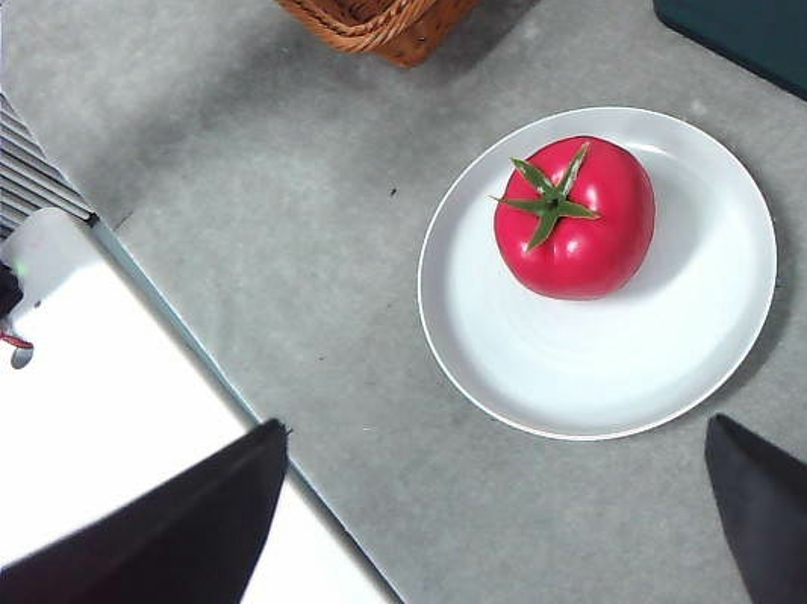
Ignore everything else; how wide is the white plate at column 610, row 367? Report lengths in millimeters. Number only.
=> 184
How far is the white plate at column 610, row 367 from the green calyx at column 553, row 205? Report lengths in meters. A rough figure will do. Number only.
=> 0.09
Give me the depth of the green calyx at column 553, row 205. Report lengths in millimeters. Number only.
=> 314
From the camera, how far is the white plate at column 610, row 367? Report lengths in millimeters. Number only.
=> 344
